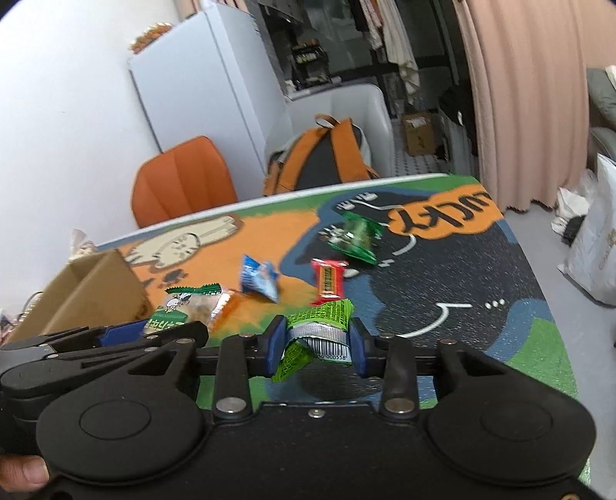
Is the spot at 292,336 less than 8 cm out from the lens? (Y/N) N
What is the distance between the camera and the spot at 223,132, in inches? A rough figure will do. About 43 in
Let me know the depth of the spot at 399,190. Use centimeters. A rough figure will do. About 42 cm
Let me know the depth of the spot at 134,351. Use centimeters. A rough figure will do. About 11 cm
